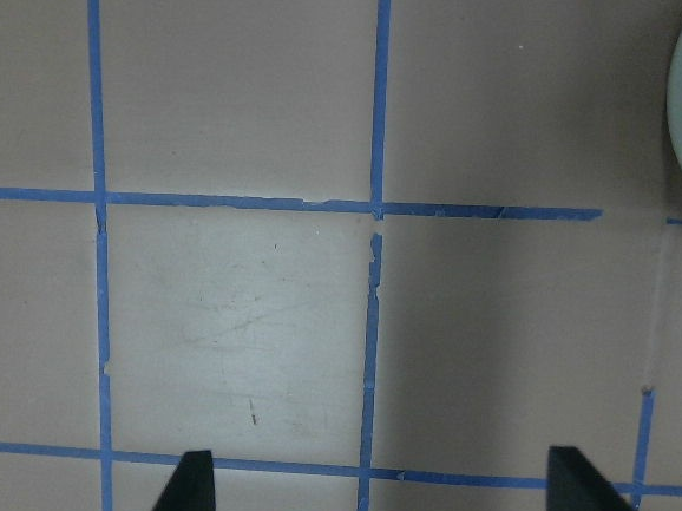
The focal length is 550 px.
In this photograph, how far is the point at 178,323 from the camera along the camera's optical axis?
1.573 feet

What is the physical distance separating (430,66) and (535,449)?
337mm

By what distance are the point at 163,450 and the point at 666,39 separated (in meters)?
0.545

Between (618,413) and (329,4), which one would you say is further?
(618,413)

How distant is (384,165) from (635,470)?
1.125 ft

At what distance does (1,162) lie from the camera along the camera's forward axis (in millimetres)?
469

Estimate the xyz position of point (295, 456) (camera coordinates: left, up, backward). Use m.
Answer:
(0.041, -0.181, -0.490)

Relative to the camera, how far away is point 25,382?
49.4 centimetres

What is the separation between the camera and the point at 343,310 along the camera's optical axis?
470 mm

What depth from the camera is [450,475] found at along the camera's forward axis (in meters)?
0.485

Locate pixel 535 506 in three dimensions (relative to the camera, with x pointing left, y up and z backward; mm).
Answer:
(-173, -224, -485)

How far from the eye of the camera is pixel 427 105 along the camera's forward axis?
44.5 centimetres

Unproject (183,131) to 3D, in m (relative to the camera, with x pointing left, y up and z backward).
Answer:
(0.132, 0.104, -0.458)

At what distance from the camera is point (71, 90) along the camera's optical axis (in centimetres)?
45.8

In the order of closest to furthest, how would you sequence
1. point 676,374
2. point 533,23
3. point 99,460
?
point 533,23 < point 676,374 < point 99,460

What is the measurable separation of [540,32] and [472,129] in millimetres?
89

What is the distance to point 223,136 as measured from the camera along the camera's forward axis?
457mm

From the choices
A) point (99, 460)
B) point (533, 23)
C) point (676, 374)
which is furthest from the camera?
point (99, 460)

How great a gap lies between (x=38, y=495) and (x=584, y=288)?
0.530m

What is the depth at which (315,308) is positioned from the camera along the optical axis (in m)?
0.471

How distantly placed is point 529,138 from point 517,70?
0.054 meters

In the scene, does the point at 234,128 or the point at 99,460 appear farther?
the point at 99,460

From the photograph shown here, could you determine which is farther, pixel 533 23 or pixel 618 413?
pixel 618 413
